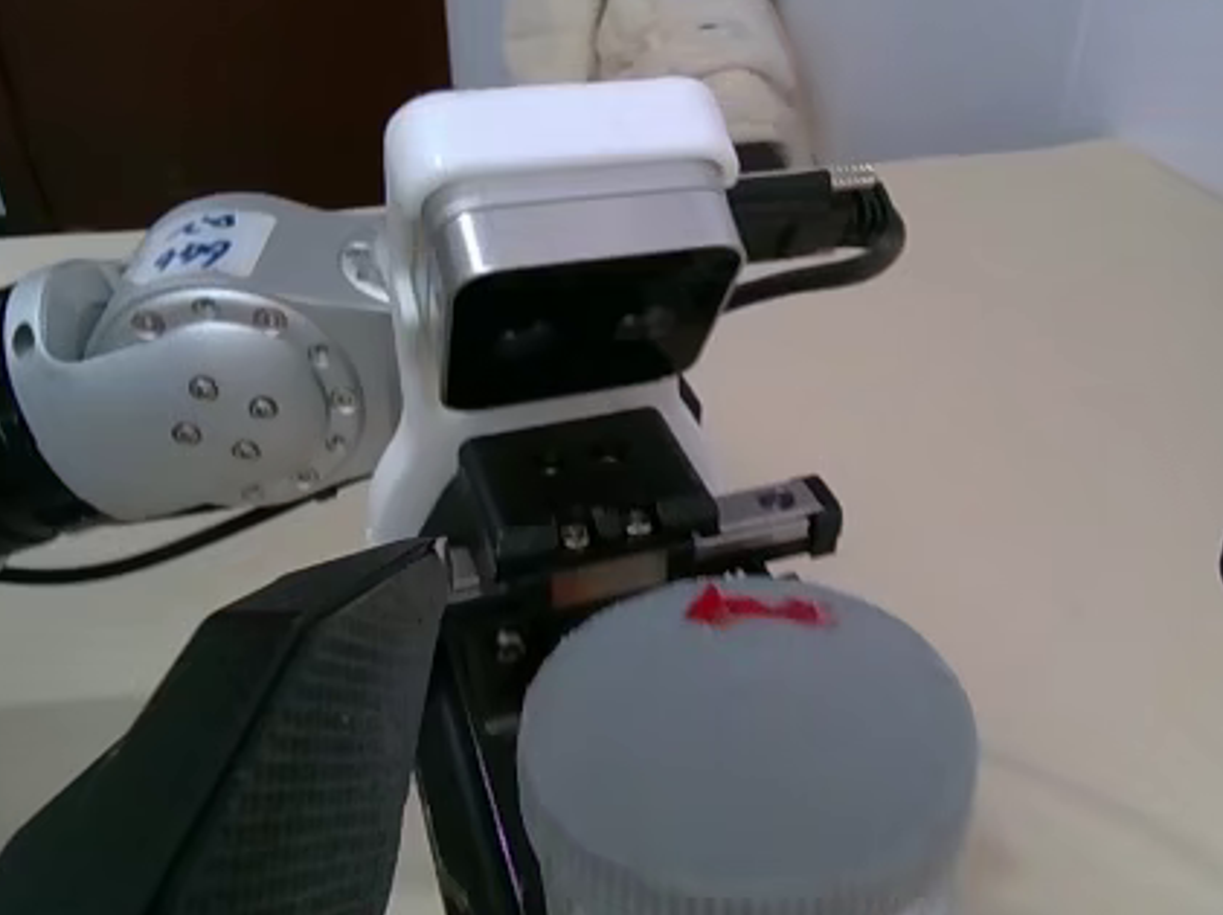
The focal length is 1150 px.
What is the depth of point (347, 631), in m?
0.08
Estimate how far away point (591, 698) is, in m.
0.12
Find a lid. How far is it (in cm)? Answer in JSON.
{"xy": [742, 739], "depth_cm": 11.6}
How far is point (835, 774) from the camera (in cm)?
11.2
